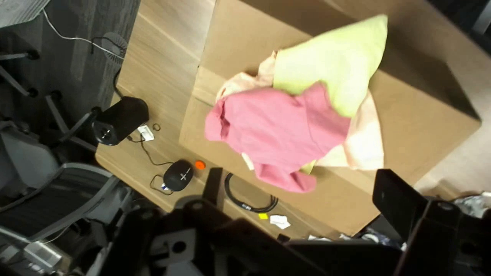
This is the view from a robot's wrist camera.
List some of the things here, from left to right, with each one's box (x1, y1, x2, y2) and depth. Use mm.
- black office chair: [0, 51, 40, 97]; 2265 mm
- black office chair: [0, 163, 120, 243]; 1868 mm
- small black speaker: [92, 97, 149, 145]; 910 mm
- cardboard box: [180, 0, 480, 235]; 447 mm
- pink cloth: [205, 82, 350, 193]; 473 mm
- peach cloth: [216, 52, 384, 173]; 502 mm
- yellow cloth: [273, 15, 387, 117]; 415 mm

